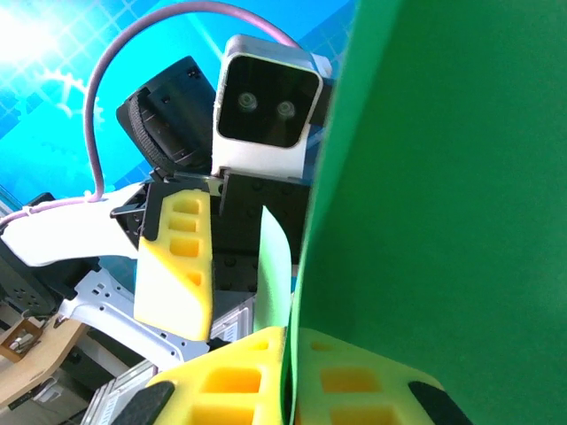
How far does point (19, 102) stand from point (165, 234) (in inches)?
29.29

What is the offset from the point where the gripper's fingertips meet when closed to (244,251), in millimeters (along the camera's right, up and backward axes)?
(-24, 15, -101)

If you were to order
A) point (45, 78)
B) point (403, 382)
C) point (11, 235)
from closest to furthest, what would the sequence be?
point (403, 382) → point (11, 235) → point (45, 78)

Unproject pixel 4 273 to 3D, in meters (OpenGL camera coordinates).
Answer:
(-0.317, -0.065, -0.389)

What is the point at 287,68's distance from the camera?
5.94 inches

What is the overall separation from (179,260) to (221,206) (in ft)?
0.204

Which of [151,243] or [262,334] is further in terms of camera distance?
[151,243]

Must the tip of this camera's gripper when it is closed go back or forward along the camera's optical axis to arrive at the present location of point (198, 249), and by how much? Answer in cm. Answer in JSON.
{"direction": "forward", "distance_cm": 4.1}

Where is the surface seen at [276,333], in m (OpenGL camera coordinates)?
(-0.002, -0.029, -0.084)

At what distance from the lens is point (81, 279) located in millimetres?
440

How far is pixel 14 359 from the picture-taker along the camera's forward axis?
5.450ft

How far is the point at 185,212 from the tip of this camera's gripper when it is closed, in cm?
8.1

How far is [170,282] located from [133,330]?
0.381 metres

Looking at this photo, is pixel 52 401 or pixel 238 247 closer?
pixel 238 247

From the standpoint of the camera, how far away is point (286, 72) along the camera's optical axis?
0.499 ft

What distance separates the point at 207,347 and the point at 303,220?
1.248 feet

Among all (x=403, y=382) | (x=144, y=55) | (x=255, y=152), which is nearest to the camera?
(x=403, y=382)

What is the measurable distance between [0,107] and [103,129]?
0.209 m

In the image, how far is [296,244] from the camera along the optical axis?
197mm

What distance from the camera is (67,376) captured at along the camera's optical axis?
1.807m

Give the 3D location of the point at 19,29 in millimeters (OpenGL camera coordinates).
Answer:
(-476, 334, -616)

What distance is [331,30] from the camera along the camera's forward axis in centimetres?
64.2

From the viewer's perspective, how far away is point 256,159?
0.185 m

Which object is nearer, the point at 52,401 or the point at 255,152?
the point at 255,152

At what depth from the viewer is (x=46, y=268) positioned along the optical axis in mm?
410

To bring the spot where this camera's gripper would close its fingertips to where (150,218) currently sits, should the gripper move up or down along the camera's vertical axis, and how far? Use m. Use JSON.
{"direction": "up", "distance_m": 0.034}

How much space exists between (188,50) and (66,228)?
0.407 m
